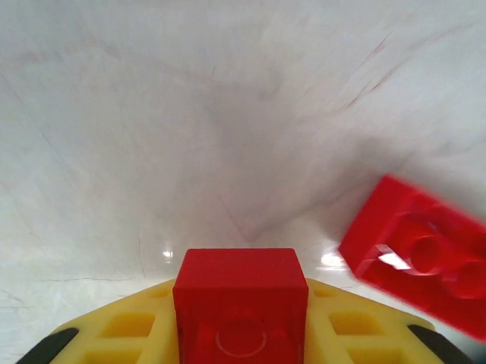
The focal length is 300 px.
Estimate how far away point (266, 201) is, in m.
0.11
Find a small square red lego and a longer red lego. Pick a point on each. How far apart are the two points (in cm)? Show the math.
Small square red lego: pixel (240, 303), depth ~ 7.1 cm
Longer red lego: pixel (421, 258), depth ~ 8.7 cm
Offset in the image plane ~ 5.4 cm
Depth offset = 8.7 - 7.1 = 1.6 cm
Distance = sqrt(offset in the image plane**2 + depth offset**2) = sqrt(5.4**2 + 1.6**2) = 5.6 cm
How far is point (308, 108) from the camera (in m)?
0.10
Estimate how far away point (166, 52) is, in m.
0.10
